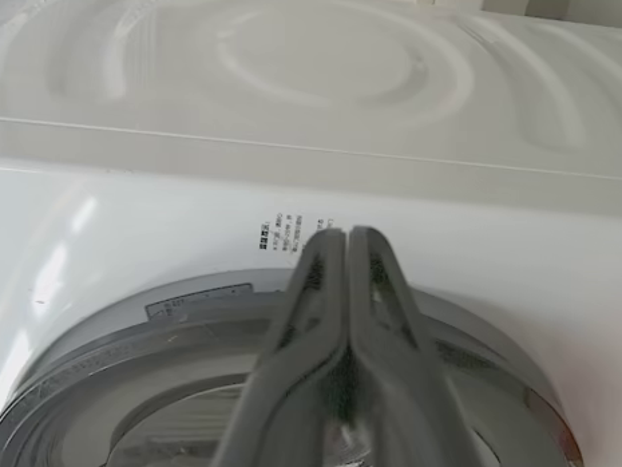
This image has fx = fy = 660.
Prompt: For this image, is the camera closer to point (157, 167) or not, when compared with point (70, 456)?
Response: yes

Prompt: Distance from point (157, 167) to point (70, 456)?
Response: 0.258 meters

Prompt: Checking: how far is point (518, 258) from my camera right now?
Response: 0.441 meters

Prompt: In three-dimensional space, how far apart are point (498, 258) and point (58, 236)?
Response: 0.290 meters

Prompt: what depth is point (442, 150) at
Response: 0.445 meters

